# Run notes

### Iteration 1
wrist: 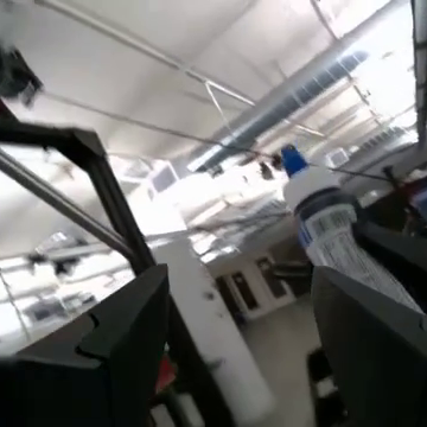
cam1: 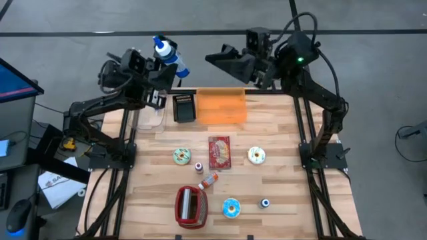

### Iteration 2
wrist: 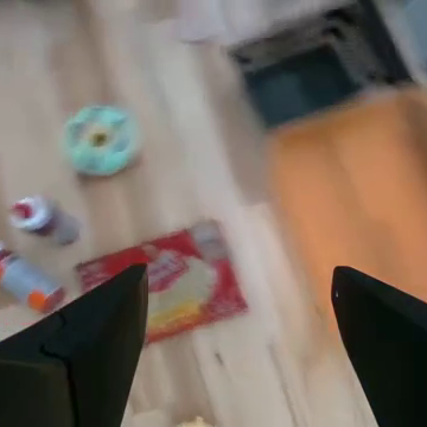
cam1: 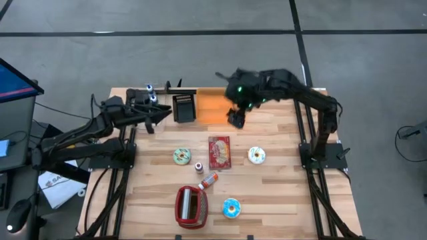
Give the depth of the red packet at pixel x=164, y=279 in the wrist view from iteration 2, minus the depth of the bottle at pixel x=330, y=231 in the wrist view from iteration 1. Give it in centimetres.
24.5

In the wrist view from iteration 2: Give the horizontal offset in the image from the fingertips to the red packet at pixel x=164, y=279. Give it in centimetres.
5.5 left

